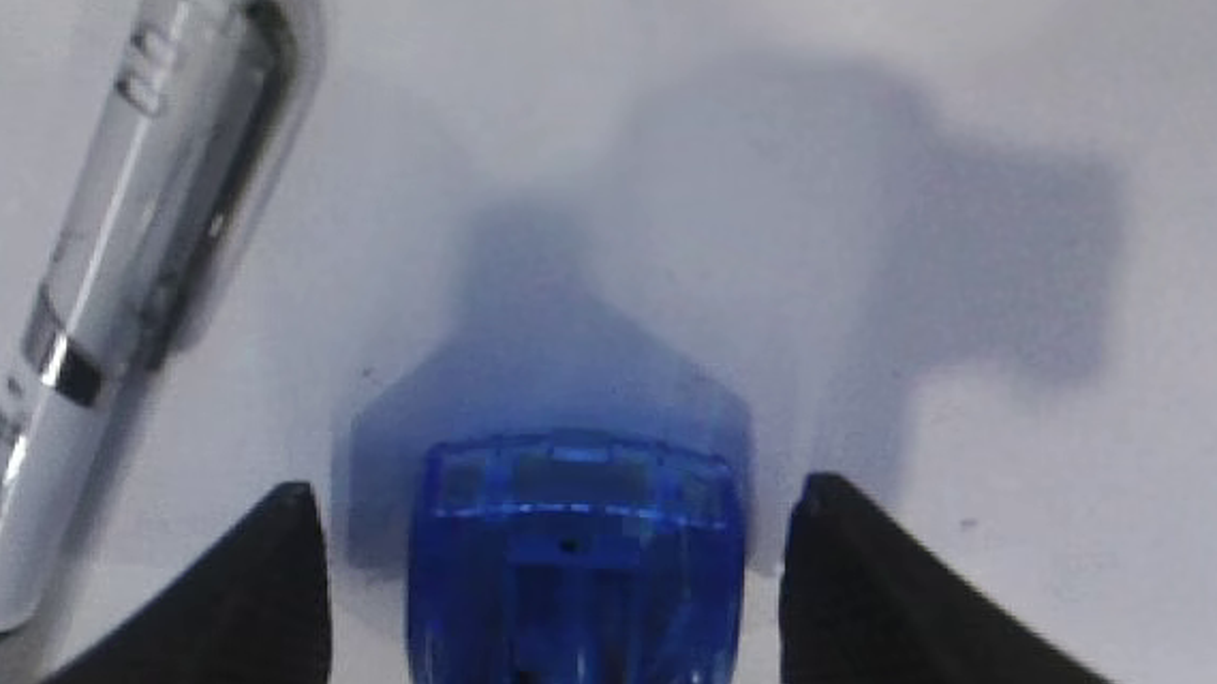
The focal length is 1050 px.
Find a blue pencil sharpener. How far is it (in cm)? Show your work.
Position in the image: (576, 584)
Endpoints: (410, 611), (739, 622)
Size in the image = √((739 − 410)² + (622 − 611)²) = 329 px
Physical size ≈ 3.6 cm
Depth = focal length × physical size / size in the image = 1050 × 3.6 / 329 = 11.5 cm
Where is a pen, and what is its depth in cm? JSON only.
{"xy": [204, 78], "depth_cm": 10.6}
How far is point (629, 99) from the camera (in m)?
0.115
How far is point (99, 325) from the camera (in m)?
0.113
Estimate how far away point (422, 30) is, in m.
0.113
